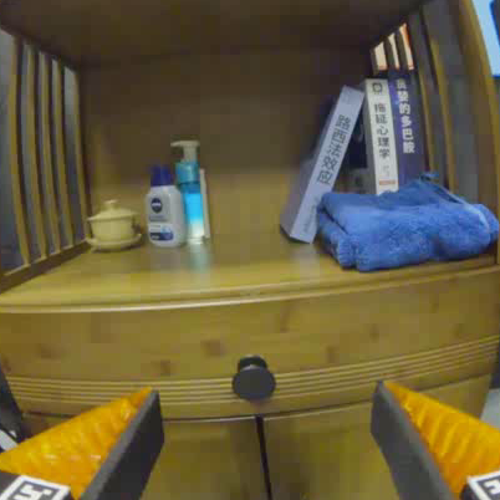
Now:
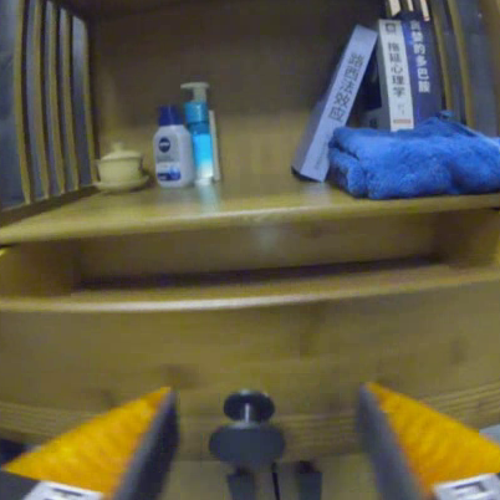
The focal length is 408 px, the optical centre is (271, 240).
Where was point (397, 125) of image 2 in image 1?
[382, 186]
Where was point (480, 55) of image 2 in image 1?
[462, 104]
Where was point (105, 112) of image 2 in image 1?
[96, 165]
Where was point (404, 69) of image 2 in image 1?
[390, 130]
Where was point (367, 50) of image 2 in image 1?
[354, 112]
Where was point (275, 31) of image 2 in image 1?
[262, 86]
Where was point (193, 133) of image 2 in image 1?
[184, 193]
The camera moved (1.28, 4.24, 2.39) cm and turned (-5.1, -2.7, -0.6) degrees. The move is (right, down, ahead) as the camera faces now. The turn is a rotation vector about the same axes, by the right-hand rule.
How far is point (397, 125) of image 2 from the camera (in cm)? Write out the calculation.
Match in image 1: (382, 186)
Lens distortion: too large to triangulate
Depth by eye ≈ 50.8 cm
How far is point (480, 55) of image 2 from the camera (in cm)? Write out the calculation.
Match in image 1: (462, 104)
Lens distortion: too large to triangulate
Depth by eye ≈ 69.4 cm
